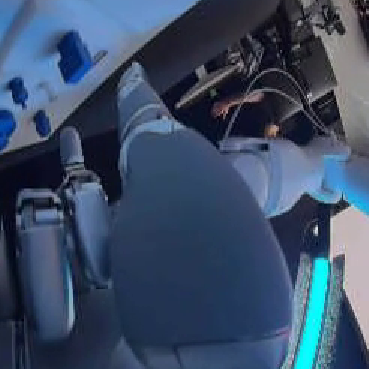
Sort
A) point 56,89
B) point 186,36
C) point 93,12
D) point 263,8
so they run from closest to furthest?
point 93,12
point 56,89
point 186,36
point 263,8

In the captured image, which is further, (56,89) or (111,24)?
(56,89)

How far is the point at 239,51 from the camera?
150.9 centimetres

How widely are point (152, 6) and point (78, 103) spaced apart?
177 mm

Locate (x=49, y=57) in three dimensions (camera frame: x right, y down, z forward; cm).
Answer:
(-9.8, -7.8, 11.6)

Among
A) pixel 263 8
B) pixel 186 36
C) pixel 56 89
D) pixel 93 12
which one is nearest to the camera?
pixel 93 12

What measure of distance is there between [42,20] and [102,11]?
0.046 m

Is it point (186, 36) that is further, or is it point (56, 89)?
point (186, 36)

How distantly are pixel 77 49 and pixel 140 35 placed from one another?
0.319 ft

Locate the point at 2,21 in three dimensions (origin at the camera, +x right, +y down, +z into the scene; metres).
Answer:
(-0.093, -0.072, 0.063)

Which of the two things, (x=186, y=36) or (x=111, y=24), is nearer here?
(x=111, y=24)

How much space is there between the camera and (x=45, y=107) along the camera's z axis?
0.193 m

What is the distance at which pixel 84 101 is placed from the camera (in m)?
0.268

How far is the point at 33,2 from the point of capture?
69 mm

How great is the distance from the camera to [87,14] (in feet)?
0.353

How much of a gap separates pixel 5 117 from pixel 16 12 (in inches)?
4.05

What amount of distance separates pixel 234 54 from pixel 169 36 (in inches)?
59.43

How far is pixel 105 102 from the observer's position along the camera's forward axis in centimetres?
34.9

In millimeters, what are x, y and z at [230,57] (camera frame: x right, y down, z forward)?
(411, -812, 1552)

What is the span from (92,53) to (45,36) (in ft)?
0.196

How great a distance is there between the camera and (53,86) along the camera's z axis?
0.165 meters

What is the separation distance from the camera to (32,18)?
7.5cm

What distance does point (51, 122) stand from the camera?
248 millimetres
